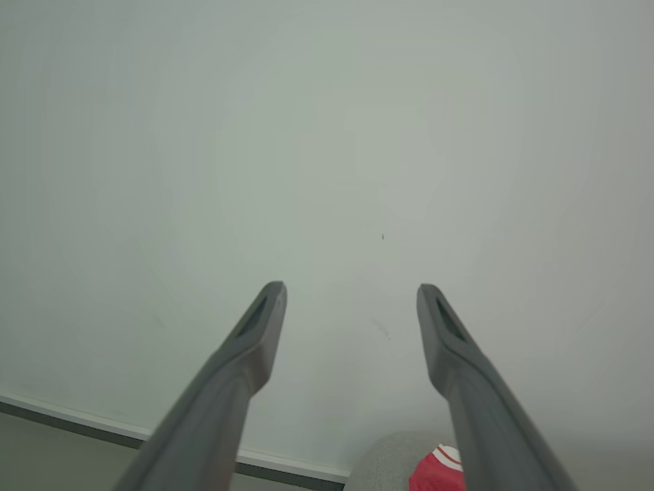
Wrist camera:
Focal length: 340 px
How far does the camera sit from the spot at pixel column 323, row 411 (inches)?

24.7

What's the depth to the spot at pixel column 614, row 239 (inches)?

17.1

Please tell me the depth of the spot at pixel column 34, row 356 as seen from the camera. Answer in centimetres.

76.2

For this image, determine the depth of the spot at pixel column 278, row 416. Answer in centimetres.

65.5

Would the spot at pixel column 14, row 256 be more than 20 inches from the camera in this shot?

yes

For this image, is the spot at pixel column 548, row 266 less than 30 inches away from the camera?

yes

